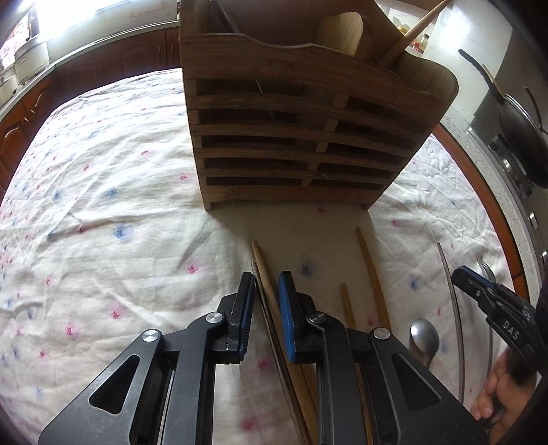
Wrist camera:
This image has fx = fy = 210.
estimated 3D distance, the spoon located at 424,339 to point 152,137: 30.7 cm
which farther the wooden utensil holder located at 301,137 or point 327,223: point 327,223
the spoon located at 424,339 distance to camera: 11.4 cm
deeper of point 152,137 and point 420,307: point 152,137
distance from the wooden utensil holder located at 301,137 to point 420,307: 16.1 cm
